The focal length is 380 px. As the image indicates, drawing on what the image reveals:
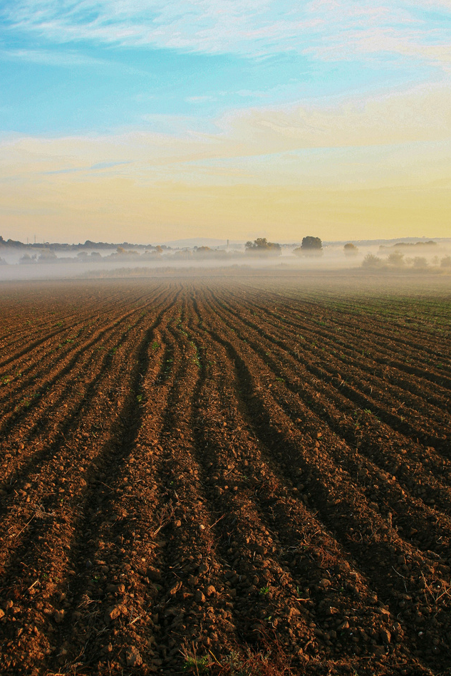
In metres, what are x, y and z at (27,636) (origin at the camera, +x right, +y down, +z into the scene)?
(-1.68, 2.53, 3.21)

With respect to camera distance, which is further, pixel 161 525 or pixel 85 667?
pixel 161 525

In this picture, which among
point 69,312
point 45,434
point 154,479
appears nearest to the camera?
point 154,479

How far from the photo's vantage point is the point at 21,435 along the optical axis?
6.99m

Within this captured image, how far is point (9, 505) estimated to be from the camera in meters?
4.97

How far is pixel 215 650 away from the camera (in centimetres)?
316

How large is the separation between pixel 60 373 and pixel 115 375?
1.64 m

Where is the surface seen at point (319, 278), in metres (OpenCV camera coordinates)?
(17.96, -11.42, 73.49)

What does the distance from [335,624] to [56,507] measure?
3.59 metres

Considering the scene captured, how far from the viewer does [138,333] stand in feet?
56.9

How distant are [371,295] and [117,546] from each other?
117 feet

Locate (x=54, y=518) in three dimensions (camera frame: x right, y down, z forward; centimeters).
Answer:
(-214, 227, 477)

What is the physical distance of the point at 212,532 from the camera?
460cm

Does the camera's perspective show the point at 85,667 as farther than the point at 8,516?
No

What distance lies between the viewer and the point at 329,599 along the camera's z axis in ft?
12.0

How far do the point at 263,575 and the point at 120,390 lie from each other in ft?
21.2

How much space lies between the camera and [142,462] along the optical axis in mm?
6124

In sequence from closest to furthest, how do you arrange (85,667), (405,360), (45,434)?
1. (85,667)
2. (45,434)
3. (405,360)

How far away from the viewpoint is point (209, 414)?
816cm

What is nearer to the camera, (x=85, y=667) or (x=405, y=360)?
(x=85, y=667)

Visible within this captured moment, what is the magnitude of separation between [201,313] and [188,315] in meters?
1.24

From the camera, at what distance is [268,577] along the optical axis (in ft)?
12.8

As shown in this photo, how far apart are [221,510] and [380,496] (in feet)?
7.35
